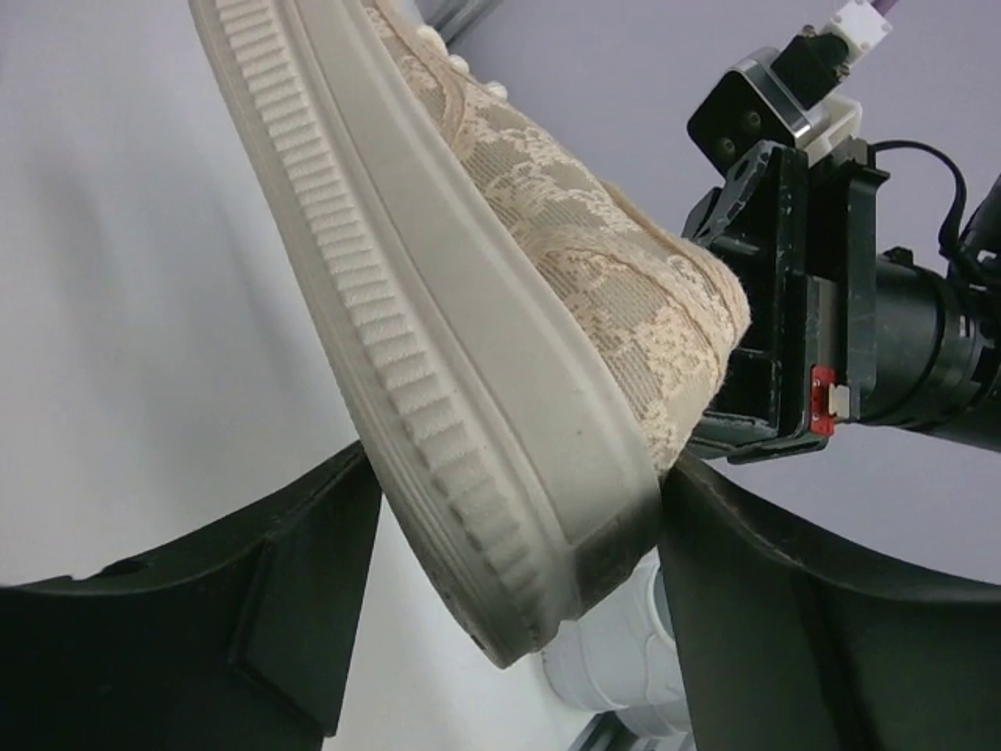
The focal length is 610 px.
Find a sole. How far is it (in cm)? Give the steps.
Pixel: (498, 431)
Endpoints: (325, 345), (516, 246)
Size in pixels = √((516 − 325)² + (345 − 246)²) = 215 px
Actual size ≈ 3.8 cm
Depth = focal length × actual size ÷ size in pixels = 610 × 3.8 ÷ 215 = 10.8 cm
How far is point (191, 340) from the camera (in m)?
0.32
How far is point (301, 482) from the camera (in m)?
0.11
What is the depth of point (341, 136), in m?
0.12
